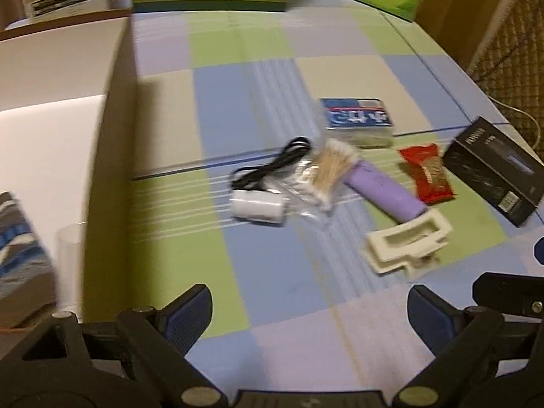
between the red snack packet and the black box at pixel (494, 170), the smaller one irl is the red snack packet.
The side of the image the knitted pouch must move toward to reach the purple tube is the right.
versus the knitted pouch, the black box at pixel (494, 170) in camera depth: farther
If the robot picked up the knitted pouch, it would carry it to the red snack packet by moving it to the right in the frame.
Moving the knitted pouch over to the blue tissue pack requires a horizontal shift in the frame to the right.
